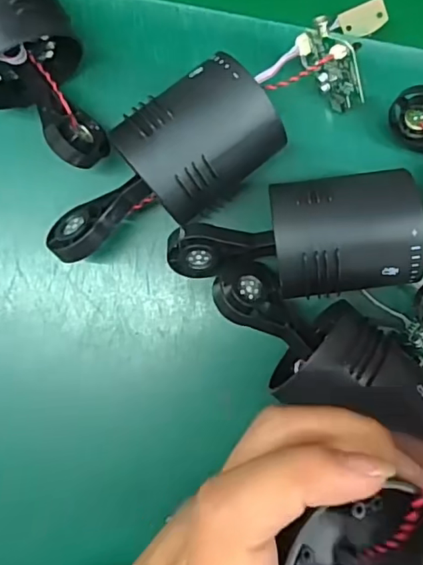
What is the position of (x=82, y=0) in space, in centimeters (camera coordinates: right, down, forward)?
(-6.8, -15.0, 27.5)

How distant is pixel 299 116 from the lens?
0.274 m

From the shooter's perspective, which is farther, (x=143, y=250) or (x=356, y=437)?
(x=143, y=250)

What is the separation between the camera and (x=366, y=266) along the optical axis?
0.222 metres

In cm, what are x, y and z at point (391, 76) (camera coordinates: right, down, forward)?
(10.1, -11.6, 27.5)

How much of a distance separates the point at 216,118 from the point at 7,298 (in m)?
0.138

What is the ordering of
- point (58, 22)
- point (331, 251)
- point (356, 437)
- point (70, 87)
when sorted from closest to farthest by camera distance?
point (356, 437) → point (331, 251) → point (58, 22) → point (70, 87)

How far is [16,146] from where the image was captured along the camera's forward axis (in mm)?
276

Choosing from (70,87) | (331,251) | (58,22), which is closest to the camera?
(331,251)

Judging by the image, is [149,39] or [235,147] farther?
[149,39]

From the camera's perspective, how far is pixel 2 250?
27.6cm

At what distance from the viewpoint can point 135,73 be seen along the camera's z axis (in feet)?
0.906

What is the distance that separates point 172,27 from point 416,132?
0.467 ft

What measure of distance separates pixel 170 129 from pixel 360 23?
0.444 ft

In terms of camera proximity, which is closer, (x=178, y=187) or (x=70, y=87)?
(x=178, y=187)

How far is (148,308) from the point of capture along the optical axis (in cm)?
27.5

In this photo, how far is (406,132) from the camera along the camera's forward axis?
25.0 cm

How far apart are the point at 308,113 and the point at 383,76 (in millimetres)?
50

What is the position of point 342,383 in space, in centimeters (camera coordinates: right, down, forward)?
(5.6, 4.2, 22.1)

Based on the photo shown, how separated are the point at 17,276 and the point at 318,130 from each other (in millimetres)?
172

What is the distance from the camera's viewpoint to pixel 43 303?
27.5 cm

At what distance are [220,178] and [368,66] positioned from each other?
121 millimetres

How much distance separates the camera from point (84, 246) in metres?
0.240
